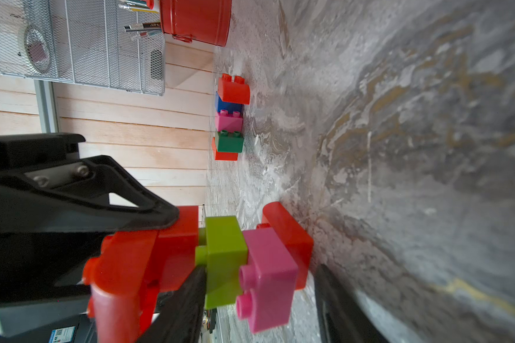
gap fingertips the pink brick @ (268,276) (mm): 15
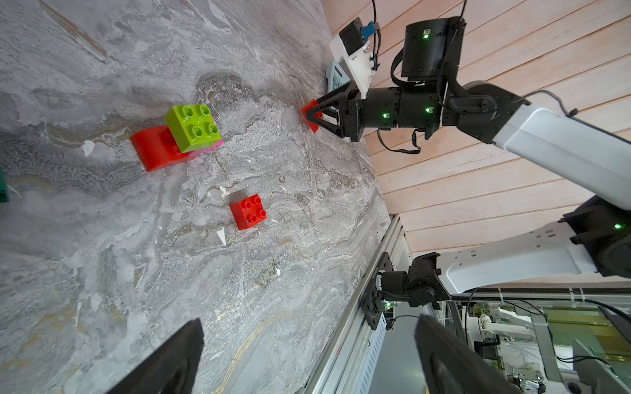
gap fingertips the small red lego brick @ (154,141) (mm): 199
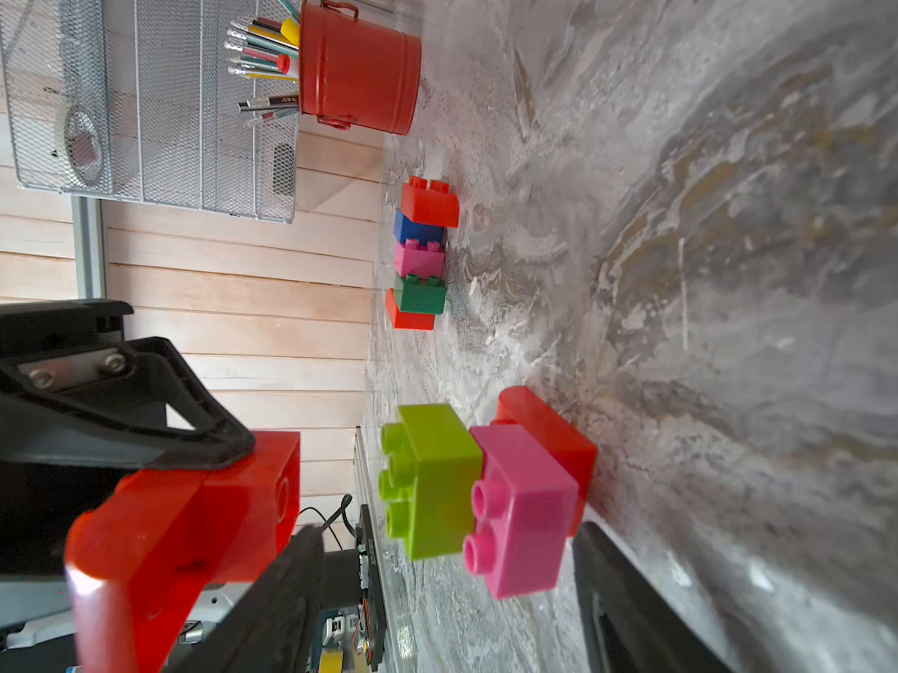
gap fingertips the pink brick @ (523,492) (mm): 22
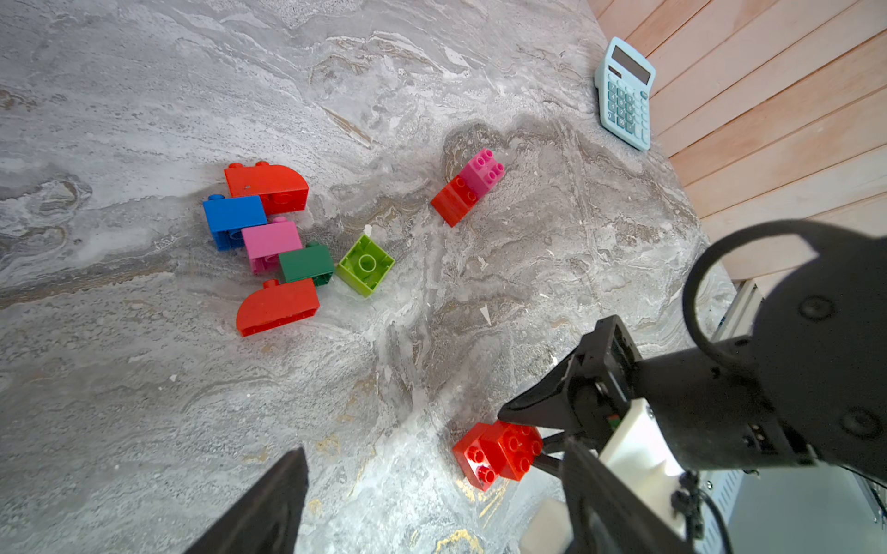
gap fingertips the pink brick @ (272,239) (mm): 166
